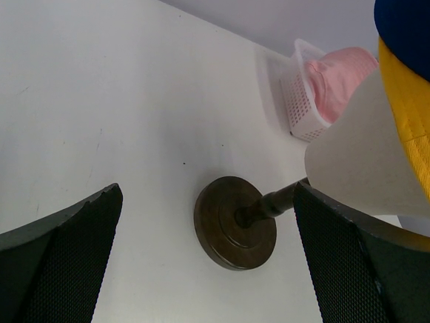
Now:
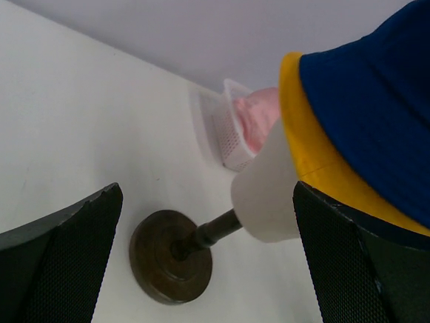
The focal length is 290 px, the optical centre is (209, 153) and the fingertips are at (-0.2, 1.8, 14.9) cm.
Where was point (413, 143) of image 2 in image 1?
out of view
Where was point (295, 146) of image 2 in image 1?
[399, 103]
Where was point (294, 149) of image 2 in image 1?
[397, 107]
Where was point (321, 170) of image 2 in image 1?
out of view
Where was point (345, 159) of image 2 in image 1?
out of view
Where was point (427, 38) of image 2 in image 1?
out of view
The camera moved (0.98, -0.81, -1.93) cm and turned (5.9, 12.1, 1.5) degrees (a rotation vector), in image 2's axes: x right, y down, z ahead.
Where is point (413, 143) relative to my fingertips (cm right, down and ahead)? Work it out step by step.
In image 1: out of view, so can't triangulate
Depth ≈ 20.4 cm
Right of the camera = (x - centre x) * depth / focal length = (413 - 209) * 20.4 / 290 = 14.4 cm
Down from the camera = (y - centre y) * depth / focal length = (143 - 153) * 20.4 / 290 = -0.7 cm
From the fingertips = (right, down, depth) - fingertips = (14.4, -0.7, 20.4) - (-0.2, 1.8, 14.9) = (14.6, -2.5, 5.5) cm
If I closed now, would that point be between the fingertips? no
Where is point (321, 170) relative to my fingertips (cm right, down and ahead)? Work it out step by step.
In image 1: out of view, so can't triangulate
Depth ≈ 21.9 cm
Right of the camera = (x - centre x) * depth / focal length = (321 - 209) * 21.9 / 290 = 8.5 cm
Down from the camera = (y - centre y) * depth / focal length = (170 - 153) * 21.9 / 290 = 1.3 cm
From the fingertips = (right, down, depth) - fingertips = (8.5, 1.3, 21.9) - (-0.2, 1.8, 14.9) = (8.7, -0.5, 7.0) cm
If I closed now, would that point be between the fingertips? no
